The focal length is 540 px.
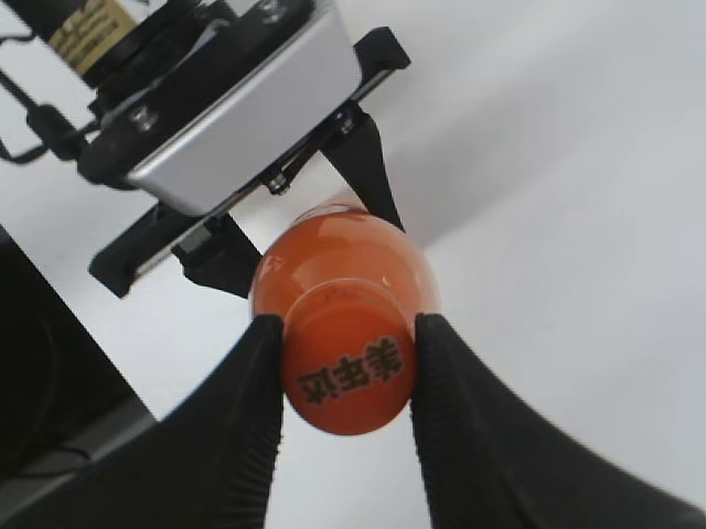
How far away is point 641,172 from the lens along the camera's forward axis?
344mm

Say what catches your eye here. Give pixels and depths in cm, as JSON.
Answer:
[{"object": "orange cap", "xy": [348, 375], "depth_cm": 11.2}]

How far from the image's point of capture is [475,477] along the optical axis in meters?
0.068

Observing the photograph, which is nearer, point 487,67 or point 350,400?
point 350,400

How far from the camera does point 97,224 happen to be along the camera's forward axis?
0.346 metres

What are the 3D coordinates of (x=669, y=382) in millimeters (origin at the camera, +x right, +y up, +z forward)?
(205, -91, 358)

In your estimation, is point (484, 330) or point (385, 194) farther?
point (484, 330)

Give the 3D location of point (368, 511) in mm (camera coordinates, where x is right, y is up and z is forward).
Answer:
(9, -179, 364)

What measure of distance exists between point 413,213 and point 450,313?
70 millimetres

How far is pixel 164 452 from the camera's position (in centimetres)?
7.1

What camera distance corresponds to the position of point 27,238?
1.139 feet

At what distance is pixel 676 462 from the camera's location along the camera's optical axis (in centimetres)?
36.3

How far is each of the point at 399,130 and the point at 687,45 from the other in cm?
18.4

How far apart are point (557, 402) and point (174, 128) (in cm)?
31.2

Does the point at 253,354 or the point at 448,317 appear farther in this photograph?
the point at 448,317

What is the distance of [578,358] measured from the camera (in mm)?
356

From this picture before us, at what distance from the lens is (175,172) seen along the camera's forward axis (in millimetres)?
145

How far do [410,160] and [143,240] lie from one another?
0.574ft
